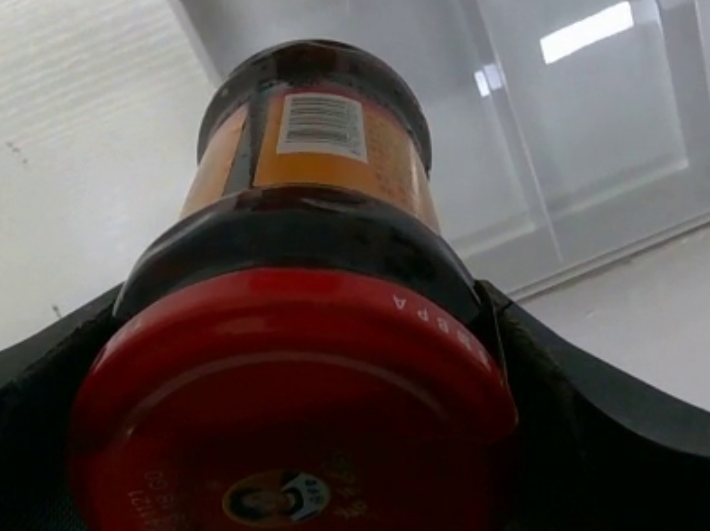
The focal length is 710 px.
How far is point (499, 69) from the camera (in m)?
0.311
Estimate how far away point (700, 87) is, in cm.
32.4
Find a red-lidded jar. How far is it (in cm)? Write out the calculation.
Location: (291, 428)
Opposite edges: (136, 268), (516, 424)
Span in the image = sqrt((516 - 136)^2 + (424 - 268)^2) = 411 px
Actual span: about 5.8 cm
Distance from the camera = focal length * actual span / span in the image = 710 * 5.8 / 411 = 10.0 cm
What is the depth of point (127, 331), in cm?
9.2
